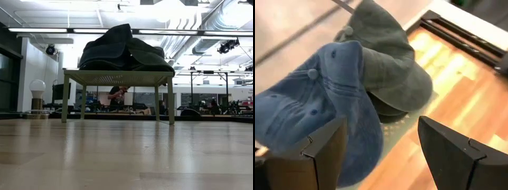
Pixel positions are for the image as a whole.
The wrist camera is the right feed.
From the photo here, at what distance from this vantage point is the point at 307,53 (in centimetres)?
169.1

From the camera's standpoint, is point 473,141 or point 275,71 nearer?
point 473,141

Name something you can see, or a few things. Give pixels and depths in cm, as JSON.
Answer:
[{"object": "blue cap", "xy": [309, 106], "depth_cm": 23.9}, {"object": "grey-green hat", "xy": [387, 63], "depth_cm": 27.0}]

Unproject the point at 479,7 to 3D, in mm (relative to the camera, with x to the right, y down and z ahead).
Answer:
(1035, -924, 1888)

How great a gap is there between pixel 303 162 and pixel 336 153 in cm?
3.0

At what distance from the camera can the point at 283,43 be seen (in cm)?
174.1

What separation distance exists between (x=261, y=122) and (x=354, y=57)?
0.158m

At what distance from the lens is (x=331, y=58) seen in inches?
9.00

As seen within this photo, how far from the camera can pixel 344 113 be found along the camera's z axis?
0.741ft

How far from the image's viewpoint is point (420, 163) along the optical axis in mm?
467

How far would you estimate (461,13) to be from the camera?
734 millimetres

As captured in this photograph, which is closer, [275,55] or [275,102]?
[275,102]

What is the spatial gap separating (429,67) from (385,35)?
1.141 feet

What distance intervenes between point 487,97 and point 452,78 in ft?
0.384

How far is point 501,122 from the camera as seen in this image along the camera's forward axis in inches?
20.77

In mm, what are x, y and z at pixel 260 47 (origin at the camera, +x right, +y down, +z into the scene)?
(-1292, -511, 1708)

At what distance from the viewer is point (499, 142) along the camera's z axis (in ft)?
1.643

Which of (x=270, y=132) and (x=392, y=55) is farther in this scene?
(x=392, y=55)
